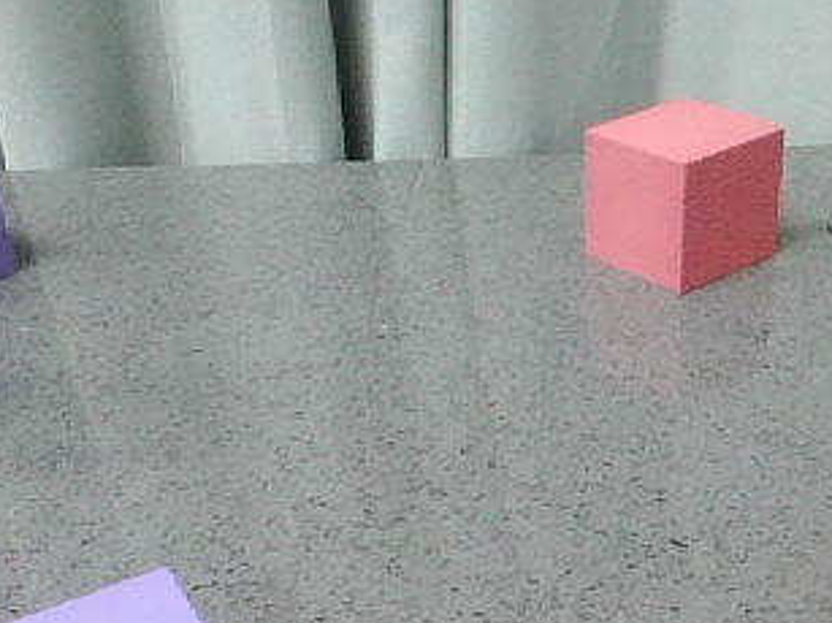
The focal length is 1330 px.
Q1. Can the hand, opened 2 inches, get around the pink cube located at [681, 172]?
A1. Nope

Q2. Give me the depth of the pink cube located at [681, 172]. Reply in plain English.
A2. 21.6 inches, roughly.

